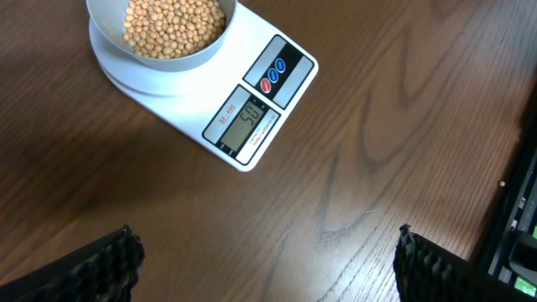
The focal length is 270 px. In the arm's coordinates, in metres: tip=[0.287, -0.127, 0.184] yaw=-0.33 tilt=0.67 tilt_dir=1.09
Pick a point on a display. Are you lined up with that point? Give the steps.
Display: at (247, 120)
Where the gripper would land, going straight down: (246, 222)
Error right in the picture: about -0.003 m
Error up in the picture: about 0.102 m
Picture right, in the arm's axes = (cos(yaw), sin(yaw)) = (cos(-0.33), sin(-0.33)) = (0.946, -0.324)
Picture up, in the arm's axes = (-sin(yaw), cos(yaw)) = (0.324, 0.946)
Move = error right * picture right + error up * picture up = -0.003 * (0.946, -0.324) + 0.102 * (0.324, 0.946) = (0.030, 0.097) m
Goal = tip + move = (0.287, -0.127) + (0.030, 0.097) = (0.317, -0.030) m
Length of the move = sqrt(0.030^2 + 0.097^2) = 0.102 m
Lined up (within 0.02 m)? 0.102 >= 0.02, so no
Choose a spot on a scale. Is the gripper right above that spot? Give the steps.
Scale: at (226, 101)
Where the gripper would land, going straight down: (246, 222)
Error right in the picture: about -0.024 m
Error up in the picture: about 0.120 m
Picture right, in the arm's axes = (cos(yaw), sin(yaw)) = (cos(-0.33), sin(-0.33)) = (0.946, -0.324)
Picture up, in the arm's axes = (-sin(yaw), cos(yaw)) = (0.324, 0.946)
Move = error right * picture right + error up * picture up = -0.024 * (0.946, -0.324) + 0.120 * (0.324, 0.946) = (0.016, 0.121) m
Goal = tip + move = (0.287, -0.127) + (0.016, 0.121) = (0.303, -0.006) m
Length of the move = sqrt(0.016^2 + 0.121^2) = 0.122 m
Lined up (within 0.02 m)? 0.122 >= 0.02, so no
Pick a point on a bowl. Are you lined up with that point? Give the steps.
Bowl: at (101, 12)
Where the gripper would land, going straight down: (246, 222)
Error right in the picture: about -0.125 m
Error up in the picture: about 0.168 m
Picture right, in the arm's axes = (cos(yaw), sin(yaw)) = (cos(-0.33), sin(-0.33)) = (0.946, -0.324)
Picture up, in the arm's axes = (-sin(yaw), cos(yaw)) = (0.324, 0.946)
Move = error right * picture right + error up * picture up = -0.125 * (0.946, -0.324) + 0.168 * (0.324, 0.946) = (-0.064, 0.199) m
Goal = tip + move = (0.287, -0.127) + (-0.064, 0.199) = (0.223, 0.072) m
Length of the move = sqrt((-0.064)^2 + 0.199^2) = 0.209 m
Lined up (within 0.02 m)? 0.209 >= 0.02, so no
